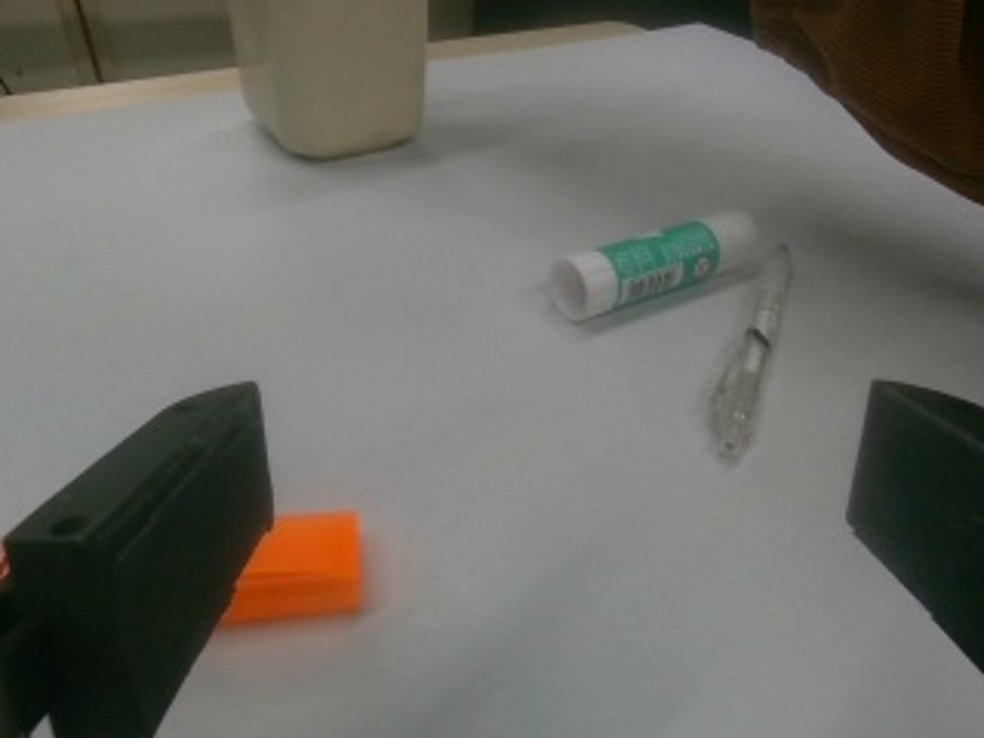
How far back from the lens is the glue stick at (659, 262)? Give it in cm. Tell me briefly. Estimated at 27 cm.
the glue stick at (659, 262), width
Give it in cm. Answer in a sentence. I'd say 2 cm.
